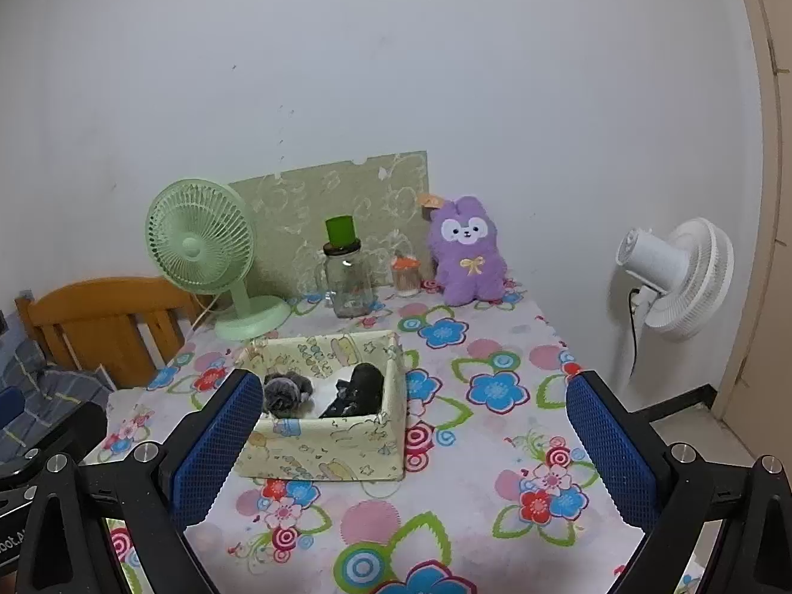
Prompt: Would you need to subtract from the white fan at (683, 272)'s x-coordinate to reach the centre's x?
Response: yes

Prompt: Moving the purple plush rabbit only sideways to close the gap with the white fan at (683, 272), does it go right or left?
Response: right

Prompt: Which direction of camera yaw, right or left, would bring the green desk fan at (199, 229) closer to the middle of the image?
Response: left

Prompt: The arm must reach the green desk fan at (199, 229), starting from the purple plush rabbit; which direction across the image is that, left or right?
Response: left

